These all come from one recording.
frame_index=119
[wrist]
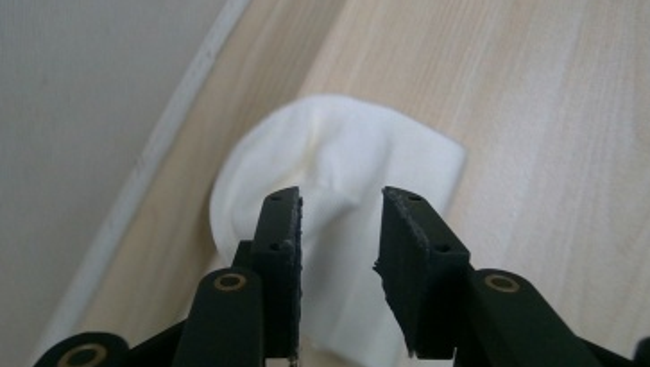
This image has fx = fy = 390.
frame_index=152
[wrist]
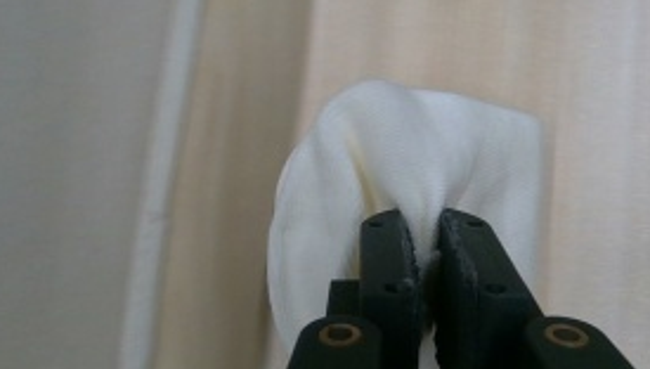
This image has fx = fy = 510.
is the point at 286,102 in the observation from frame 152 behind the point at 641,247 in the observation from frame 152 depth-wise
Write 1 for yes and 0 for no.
1

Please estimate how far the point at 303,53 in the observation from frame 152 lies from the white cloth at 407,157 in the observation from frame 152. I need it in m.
About 0.060 meters.

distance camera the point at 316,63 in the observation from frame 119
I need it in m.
About 0.164 meters.

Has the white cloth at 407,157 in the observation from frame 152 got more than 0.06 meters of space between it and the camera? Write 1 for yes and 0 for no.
1

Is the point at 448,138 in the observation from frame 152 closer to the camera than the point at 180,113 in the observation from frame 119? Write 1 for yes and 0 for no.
1

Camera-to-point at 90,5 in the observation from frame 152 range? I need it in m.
About 0.135 meters.

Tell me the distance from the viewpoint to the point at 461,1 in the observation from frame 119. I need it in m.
About 0.171 meters.

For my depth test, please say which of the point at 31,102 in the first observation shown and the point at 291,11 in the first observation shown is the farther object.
The point at 291,11 in the first observation shown.

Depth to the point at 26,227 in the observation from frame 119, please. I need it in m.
About 0.103 meters.

